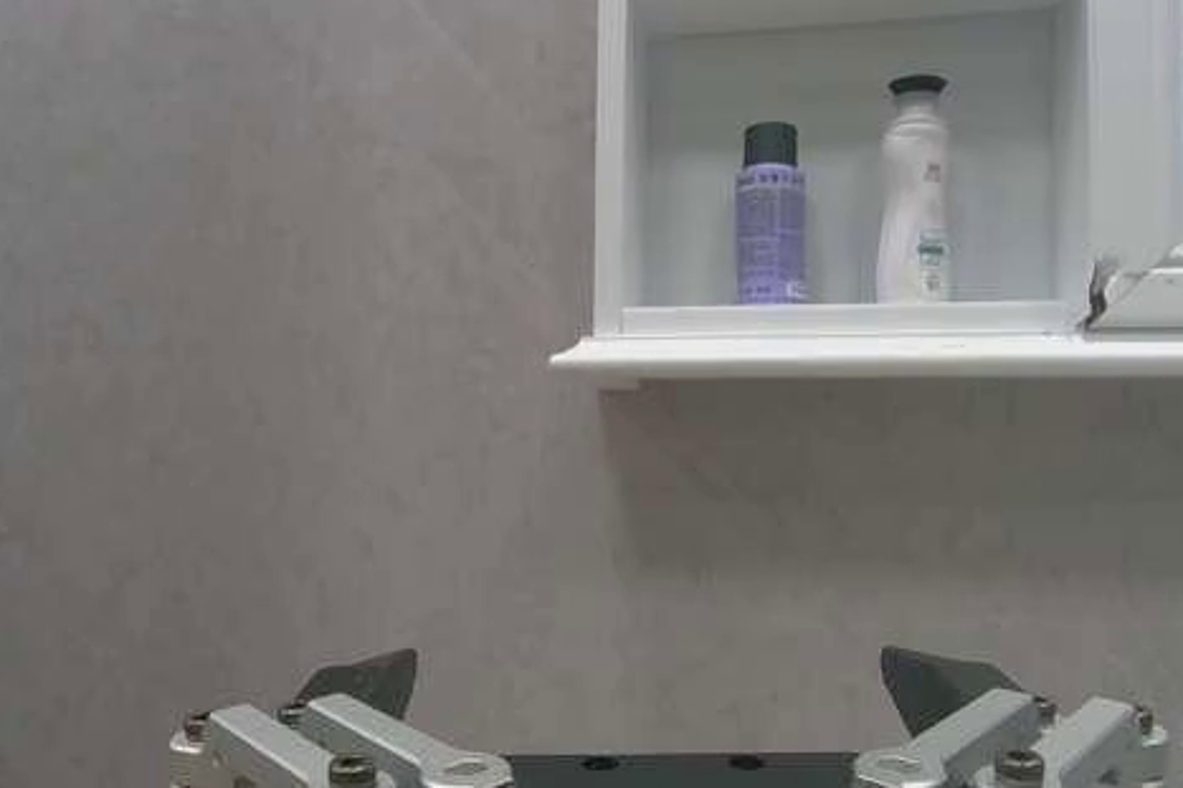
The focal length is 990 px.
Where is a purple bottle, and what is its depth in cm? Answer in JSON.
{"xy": [766, 214], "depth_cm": 61.1}
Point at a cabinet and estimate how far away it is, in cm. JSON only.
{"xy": [979, 355], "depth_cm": 52.9}
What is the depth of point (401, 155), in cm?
73.8
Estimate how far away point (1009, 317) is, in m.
0.547
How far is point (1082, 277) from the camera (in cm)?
54.1
